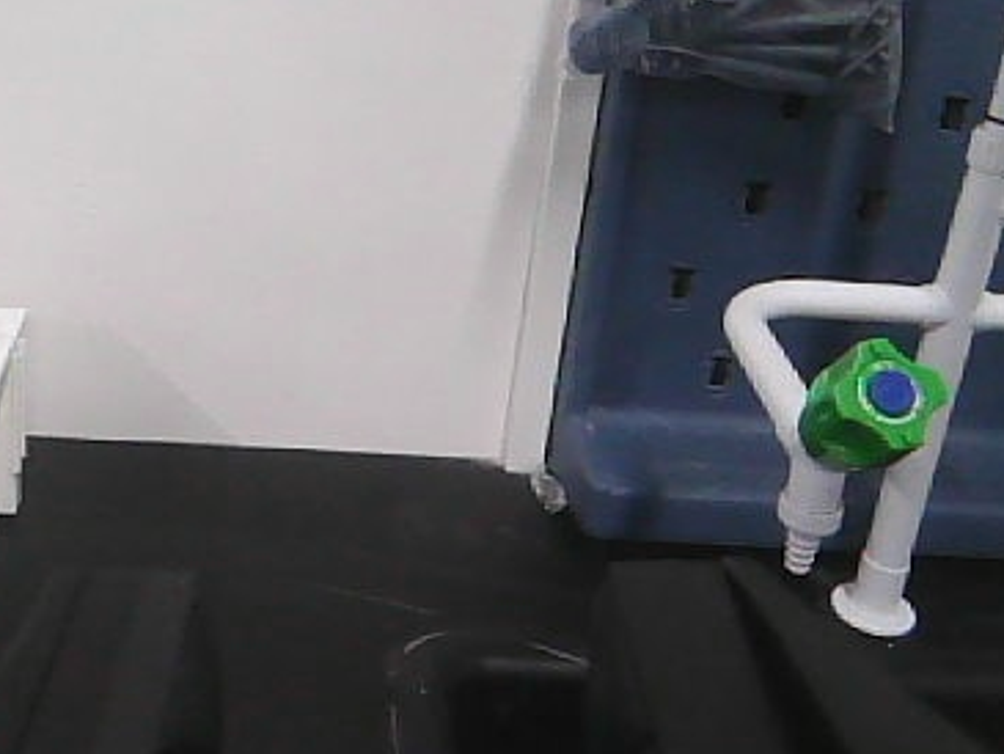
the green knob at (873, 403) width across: 43 millimeters
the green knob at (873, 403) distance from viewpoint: 479 millimeters
